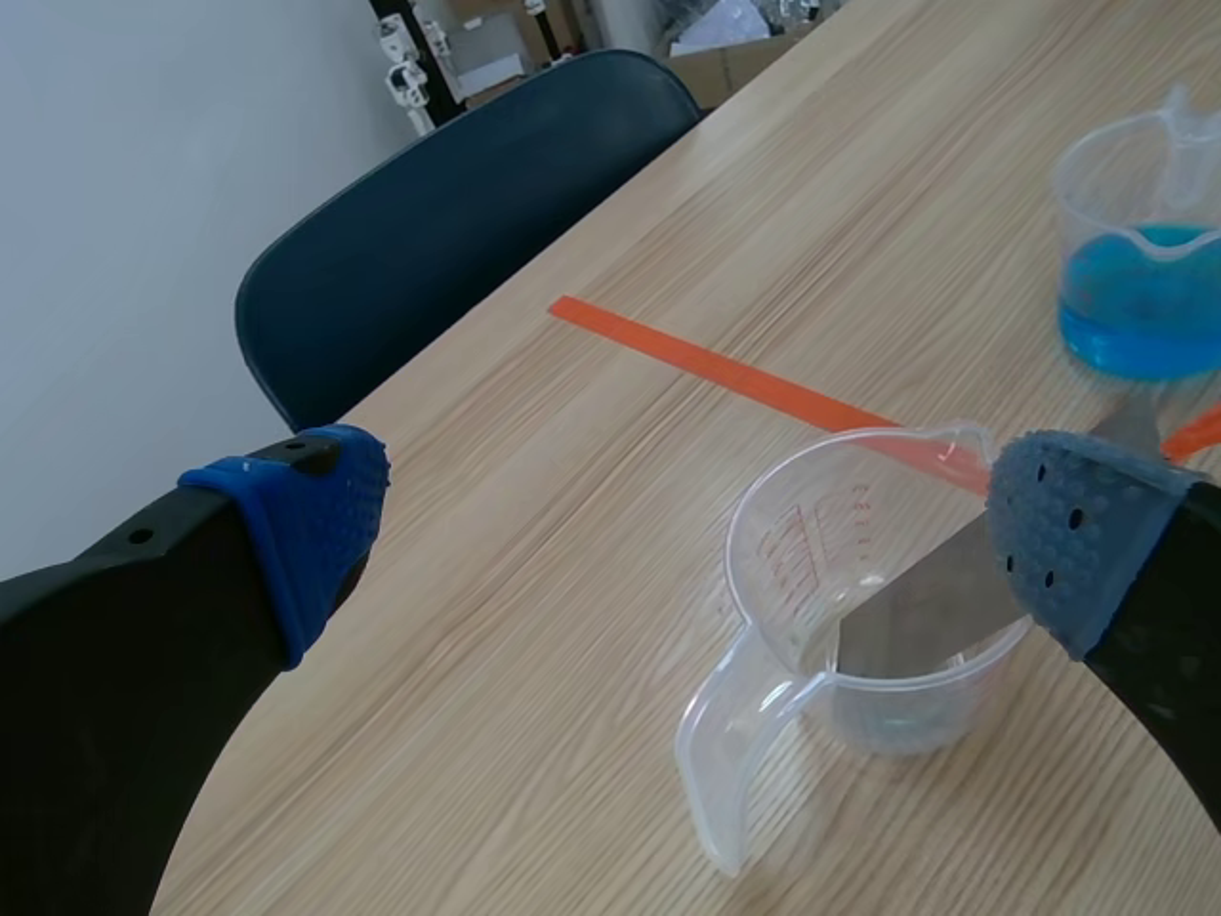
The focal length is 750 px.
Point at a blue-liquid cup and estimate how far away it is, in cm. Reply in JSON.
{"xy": [1138, 186], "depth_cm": 34.2}
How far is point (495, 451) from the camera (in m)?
0.447
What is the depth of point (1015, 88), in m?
0.529
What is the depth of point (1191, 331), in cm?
31.2
